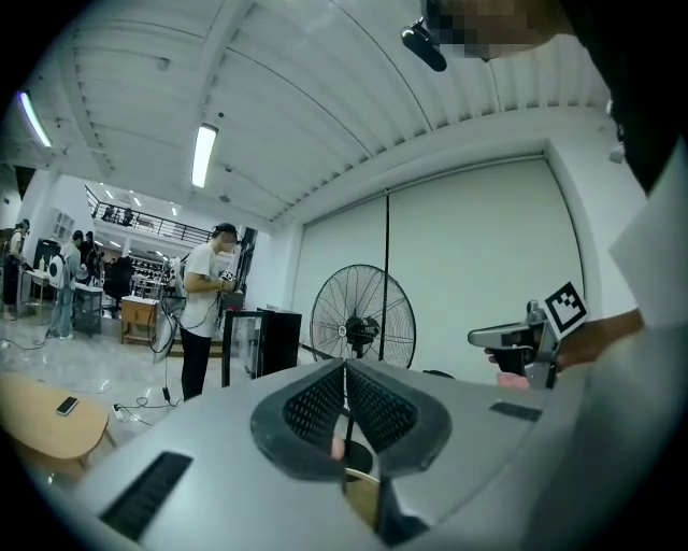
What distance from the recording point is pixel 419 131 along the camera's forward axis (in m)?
1.346

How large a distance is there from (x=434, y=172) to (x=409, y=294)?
141.0 centimetres

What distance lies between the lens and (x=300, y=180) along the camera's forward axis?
2410 mm

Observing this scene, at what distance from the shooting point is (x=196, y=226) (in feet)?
14.668

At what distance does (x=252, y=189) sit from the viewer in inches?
104.94

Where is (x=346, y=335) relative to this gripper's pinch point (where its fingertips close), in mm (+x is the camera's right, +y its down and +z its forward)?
(7, 319, 860)

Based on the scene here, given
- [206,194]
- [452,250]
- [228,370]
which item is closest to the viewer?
[228,370]

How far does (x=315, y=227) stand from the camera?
301.4 centimetres

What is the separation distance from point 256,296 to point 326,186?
10.540 ft

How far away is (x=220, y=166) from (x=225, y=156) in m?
0.288

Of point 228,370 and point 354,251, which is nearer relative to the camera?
point 228,370

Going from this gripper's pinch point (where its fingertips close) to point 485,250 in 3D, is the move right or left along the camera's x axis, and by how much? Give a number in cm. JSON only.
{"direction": "right", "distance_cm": 121.3}

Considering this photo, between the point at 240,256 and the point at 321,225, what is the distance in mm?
4806

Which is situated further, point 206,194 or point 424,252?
point 206,194

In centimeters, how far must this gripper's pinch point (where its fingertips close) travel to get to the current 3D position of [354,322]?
90.3

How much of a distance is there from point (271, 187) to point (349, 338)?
2.917 meters

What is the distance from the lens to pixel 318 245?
2.811m

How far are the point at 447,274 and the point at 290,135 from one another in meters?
2.341

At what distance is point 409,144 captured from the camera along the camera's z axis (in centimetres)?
149.1

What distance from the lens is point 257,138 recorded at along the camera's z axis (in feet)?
5.104

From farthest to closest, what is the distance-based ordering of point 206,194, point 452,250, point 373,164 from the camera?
1. point 206,194
2. point 373,164
3. point 452,250

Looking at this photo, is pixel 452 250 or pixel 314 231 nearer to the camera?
pixel 452 250

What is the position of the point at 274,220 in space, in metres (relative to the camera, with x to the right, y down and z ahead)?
(-1.798, -1.429, 3.888)

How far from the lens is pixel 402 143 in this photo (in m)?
1.543

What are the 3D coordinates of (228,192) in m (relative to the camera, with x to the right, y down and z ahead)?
(-2.359, -1.698, 2.682)

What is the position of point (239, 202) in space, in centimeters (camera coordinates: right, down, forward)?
(-235.9, -162.9, 309.7)

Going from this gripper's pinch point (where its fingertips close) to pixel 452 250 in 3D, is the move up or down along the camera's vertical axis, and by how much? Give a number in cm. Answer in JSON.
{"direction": "up", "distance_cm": 28.8}
